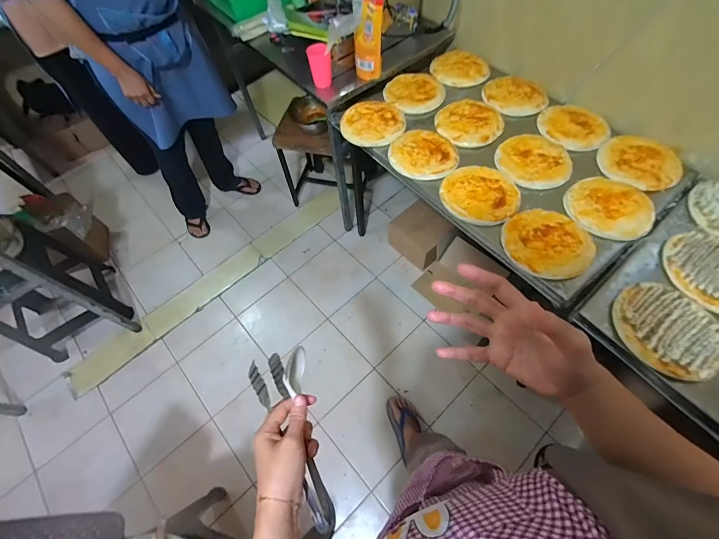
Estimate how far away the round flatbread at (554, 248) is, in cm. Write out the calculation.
Opposite edges: (501, 244), (594, 244)
Real size ≈ 22.4 cm
Apparent size = 594 - 501 = 93 px
Focal length ≈ 340 px
Distance = focal length × real size / apparent size = 340 × 22.4 / 93 = 81.9 cm
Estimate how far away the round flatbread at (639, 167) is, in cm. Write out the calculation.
Opposite edges: (599, 148), (681, 178)
Real size ≈ 24.3 cm
Apparent size = √((681 - 599)² + (178 - 148)²) = 87 px
Distance = focal length × real size / apparent size = 340 × 24.3 / 87 = 95.0 cm
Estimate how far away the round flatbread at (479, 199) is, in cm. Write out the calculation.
Opposite edges: (439, 196), (520, 196)
Real size ≈ 21.9 cm
Apparent size = 520 - 439 = 81 px
Distance = focal length × real size / apparent size = 340 × 21.9 / 81 = 91.9 cm
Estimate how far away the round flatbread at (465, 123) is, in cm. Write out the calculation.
Opposite edges: (434, 123), (504, 123)
Real size ≈ 22.1 cm
Apparent size = 504 - 434 = 70 px
Distance = focal length × real size / apparent size = 340 × 22.1 / 70 = 107.3 cm
